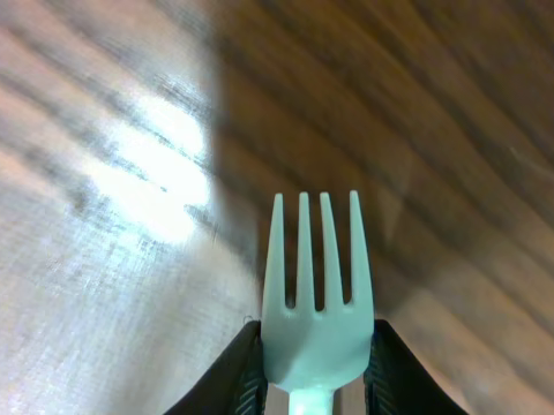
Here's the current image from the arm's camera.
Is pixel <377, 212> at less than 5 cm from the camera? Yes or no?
No
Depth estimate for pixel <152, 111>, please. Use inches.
3.0 in
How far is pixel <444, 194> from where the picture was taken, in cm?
8.4 cm
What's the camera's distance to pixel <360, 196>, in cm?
8.5 cm
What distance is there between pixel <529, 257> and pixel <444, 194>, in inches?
1.3 in
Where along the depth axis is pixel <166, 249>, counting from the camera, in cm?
9.4 cm
